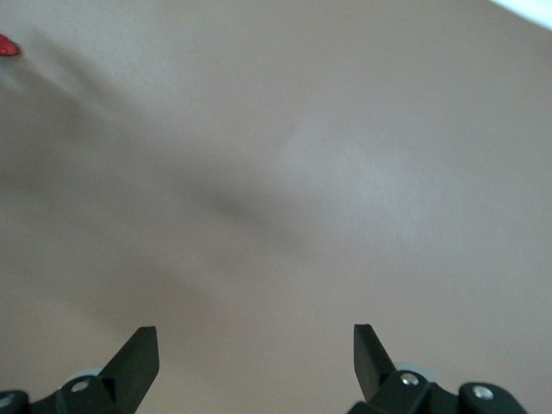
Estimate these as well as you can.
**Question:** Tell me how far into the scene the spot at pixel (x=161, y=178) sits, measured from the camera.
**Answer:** 509 millimetres

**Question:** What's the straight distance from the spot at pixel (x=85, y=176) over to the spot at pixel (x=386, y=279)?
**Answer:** 487 millimetres

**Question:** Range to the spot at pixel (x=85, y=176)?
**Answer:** 521 millimetres

